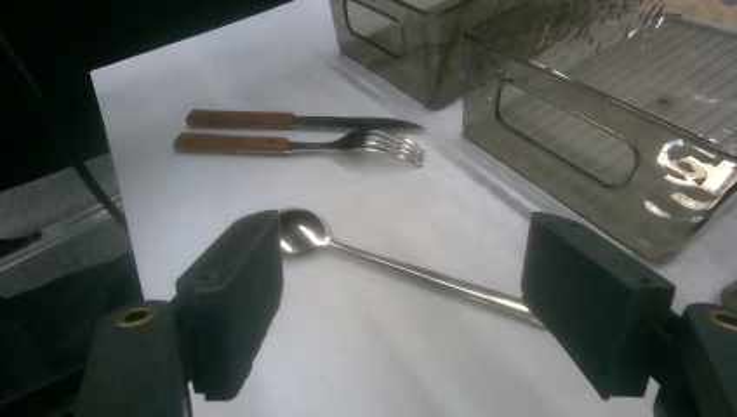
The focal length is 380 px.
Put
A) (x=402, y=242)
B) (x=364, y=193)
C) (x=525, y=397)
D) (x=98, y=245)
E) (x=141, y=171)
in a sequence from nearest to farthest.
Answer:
1. (x=525, y=397)
2. (x=402, y=242)
3. (x=364, y=193)
4. (x=141, y=171)
5. (x=98, y=245)

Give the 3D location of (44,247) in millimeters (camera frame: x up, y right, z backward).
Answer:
(-118, -972, -1126)

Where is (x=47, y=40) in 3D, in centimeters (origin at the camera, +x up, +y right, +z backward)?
(42.2, -80.7, -94.7)

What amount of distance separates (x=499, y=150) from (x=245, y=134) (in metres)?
0.200

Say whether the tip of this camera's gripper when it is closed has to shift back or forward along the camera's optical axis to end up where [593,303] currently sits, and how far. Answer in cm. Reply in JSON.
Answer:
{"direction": "back", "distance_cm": 4.0}

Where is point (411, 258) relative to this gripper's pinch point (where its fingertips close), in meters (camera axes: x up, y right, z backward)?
(-0.022, 0.016, -0.105)

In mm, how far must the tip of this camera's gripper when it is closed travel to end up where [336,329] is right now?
103

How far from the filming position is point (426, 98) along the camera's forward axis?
29.7 cm

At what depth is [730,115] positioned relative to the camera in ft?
0.837

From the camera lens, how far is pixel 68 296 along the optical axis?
0.964ft

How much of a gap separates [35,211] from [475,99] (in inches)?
60.02

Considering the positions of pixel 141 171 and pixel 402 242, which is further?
pixel 141 171

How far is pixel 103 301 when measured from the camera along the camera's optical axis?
271 mm

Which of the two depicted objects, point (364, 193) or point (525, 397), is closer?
point (525, 397)

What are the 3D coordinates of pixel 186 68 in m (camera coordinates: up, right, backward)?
(0.149, -0.193, -0.401)

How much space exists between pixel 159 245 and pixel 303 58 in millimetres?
236

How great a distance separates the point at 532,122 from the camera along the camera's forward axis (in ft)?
0.902

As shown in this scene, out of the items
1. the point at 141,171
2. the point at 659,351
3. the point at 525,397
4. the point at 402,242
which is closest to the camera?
the point at 659,351

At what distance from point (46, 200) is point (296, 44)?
4.341ft

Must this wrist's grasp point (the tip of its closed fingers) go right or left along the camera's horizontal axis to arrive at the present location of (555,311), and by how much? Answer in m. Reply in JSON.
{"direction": "right", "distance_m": 0.034}

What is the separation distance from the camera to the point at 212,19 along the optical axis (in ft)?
3.366

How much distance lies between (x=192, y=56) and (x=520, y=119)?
353 mm

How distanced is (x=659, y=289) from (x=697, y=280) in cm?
17.2

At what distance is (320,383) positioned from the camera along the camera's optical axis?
0.179 meters

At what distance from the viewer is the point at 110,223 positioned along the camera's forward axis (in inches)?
46.05

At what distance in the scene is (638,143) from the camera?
0.542 ft
